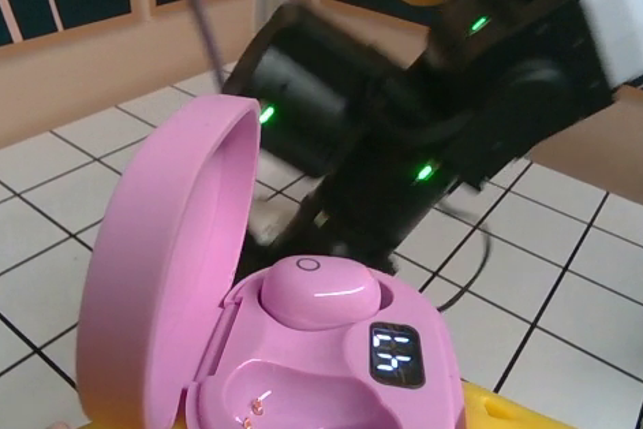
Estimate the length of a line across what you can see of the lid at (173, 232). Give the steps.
Physical size ≈ 4.6 cm
Edge pixels: (111, 425), (217, 96)
Size in the image = √((217 - 111)² + (425 - 96)²) = 346 px
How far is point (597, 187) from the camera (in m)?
0.686
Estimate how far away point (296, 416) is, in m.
0.078
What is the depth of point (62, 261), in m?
0.502
